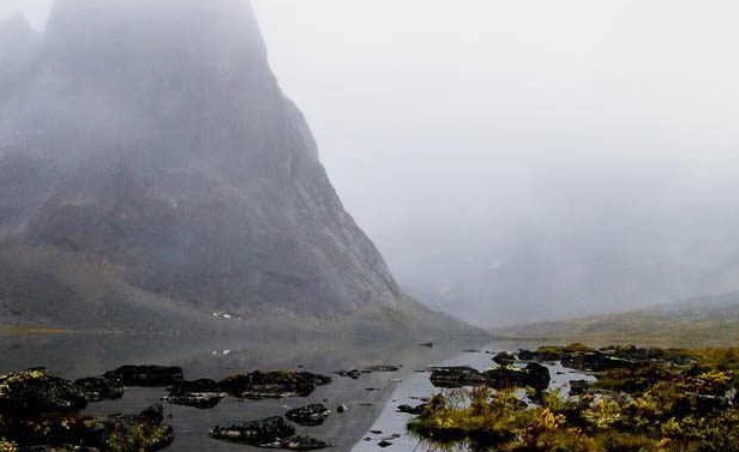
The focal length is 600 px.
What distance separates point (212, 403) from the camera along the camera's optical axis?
34.8 metres

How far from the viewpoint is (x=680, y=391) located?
37.3 meters

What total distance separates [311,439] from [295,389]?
63.7ft

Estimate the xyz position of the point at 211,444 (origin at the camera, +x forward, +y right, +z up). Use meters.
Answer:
(23.84, -6.37, -8.83)

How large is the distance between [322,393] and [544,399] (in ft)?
50.7

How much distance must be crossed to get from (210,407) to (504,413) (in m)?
16.2

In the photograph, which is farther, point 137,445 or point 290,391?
point 290,391

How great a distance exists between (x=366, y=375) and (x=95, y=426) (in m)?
40.0

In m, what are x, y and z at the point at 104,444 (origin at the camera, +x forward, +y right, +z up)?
(20.41, -9.22, -7.63)

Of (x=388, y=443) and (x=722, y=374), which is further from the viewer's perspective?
(x=722, y=374)

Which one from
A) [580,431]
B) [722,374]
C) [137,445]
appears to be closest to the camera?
[137,445]

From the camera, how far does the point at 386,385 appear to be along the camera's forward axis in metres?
51.0

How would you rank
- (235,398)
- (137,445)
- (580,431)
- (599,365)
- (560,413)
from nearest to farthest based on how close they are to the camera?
(137,445)
(580,431)
(560,413)
(235,398)
(599,365)

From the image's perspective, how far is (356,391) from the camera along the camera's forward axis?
45482 mm

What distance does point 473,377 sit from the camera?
56351mm

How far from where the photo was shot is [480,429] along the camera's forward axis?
27.2 metres

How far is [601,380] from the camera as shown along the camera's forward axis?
51.8 metres

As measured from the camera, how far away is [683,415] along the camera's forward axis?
2978cm

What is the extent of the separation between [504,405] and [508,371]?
84.9 feet

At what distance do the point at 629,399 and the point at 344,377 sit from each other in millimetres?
27189

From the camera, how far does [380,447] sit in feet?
82.8

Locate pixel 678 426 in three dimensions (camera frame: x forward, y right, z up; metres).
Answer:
(24.87, 12.39, -8.11)

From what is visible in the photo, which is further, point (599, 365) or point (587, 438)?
point (599, 365)
